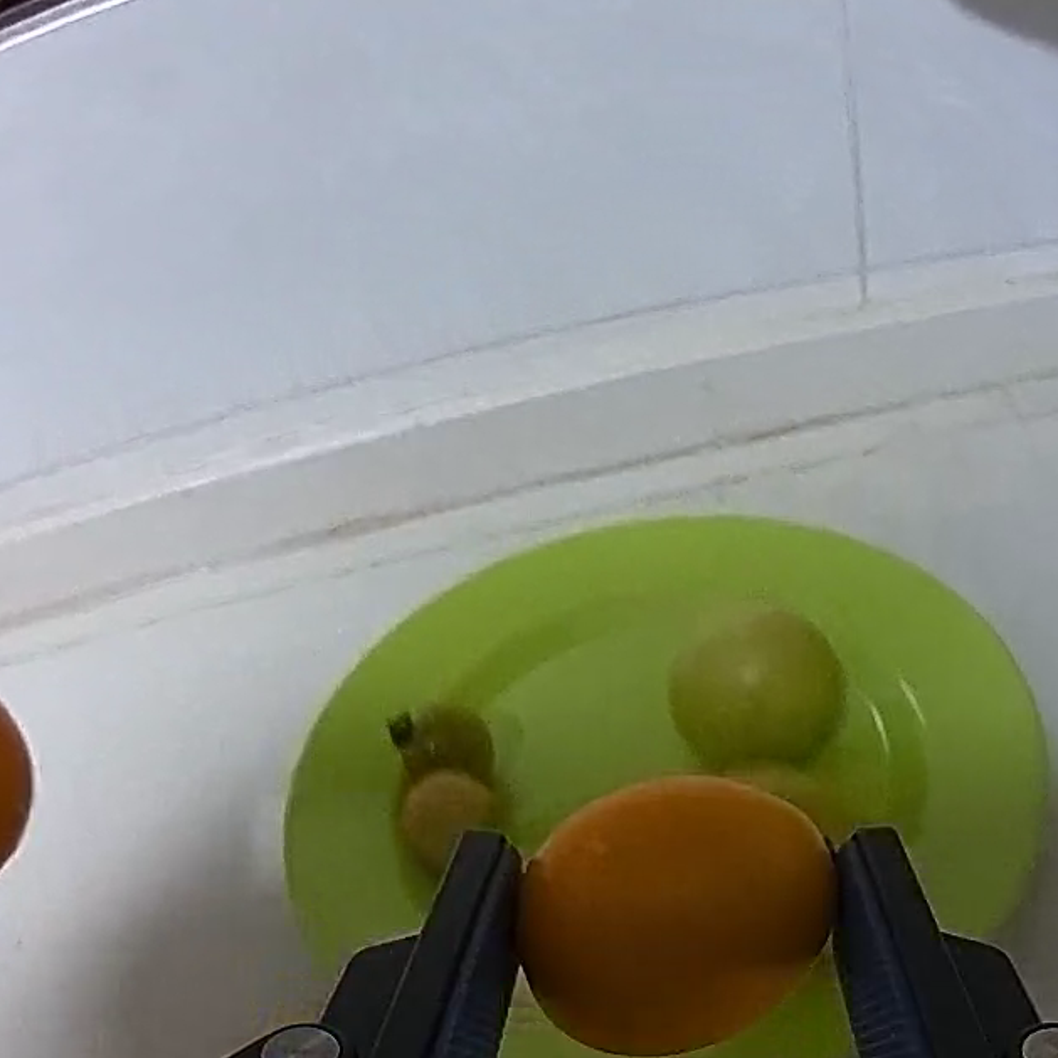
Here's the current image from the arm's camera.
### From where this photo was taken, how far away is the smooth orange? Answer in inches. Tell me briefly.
Somewhere near 4.1 inches.

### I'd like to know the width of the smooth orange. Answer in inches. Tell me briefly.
The smooth orange: about 1.3 inches.

